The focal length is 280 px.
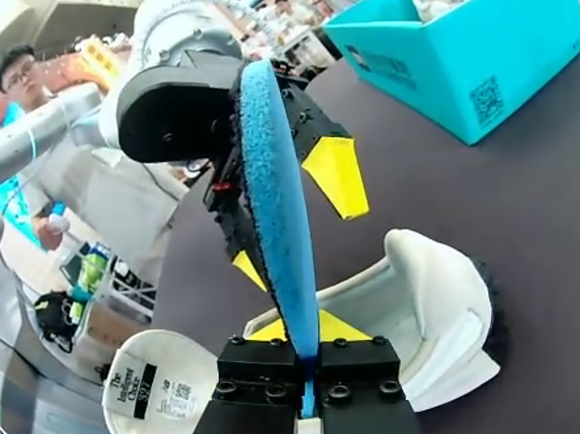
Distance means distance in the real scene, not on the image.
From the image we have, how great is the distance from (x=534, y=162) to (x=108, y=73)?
5172mm

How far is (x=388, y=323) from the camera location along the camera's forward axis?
0.455 feet

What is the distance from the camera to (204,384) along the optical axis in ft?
0.442

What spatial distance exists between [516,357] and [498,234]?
10.2cm

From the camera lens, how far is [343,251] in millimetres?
289

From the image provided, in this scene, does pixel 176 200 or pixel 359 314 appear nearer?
pixel 359 314

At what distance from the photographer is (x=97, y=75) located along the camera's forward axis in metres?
3.283

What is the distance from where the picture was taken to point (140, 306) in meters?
1.819

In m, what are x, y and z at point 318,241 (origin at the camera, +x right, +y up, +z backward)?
(0.034, -0.029, -0.326)

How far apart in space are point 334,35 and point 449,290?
19.09 inches

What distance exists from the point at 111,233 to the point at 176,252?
1.247 ft

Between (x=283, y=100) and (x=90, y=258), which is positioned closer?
(x=283, y=100)

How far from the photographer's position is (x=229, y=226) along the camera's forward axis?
212 mm

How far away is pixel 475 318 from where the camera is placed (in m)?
0.087

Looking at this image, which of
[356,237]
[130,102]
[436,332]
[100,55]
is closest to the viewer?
[436,332]

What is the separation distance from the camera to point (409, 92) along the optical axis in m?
0.309

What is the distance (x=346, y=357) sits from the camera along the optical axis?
0.073 meters

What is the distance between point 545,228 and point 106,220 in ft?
3.455

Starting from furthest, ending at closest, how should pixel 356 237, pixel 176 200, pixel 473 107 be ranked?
pixel 176 200, pixel 356 237, pixel 473 107

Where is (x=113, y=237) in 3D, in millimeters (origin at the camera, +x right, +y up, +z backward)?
(-620, -74, -821)

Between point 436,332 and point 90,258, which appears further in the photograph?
point 90,258

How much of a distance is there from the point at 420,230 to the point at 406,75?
185 millimetres

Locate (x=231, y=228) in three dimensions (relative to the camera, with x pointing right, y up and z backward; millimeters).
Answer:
(-46, -9, -211)
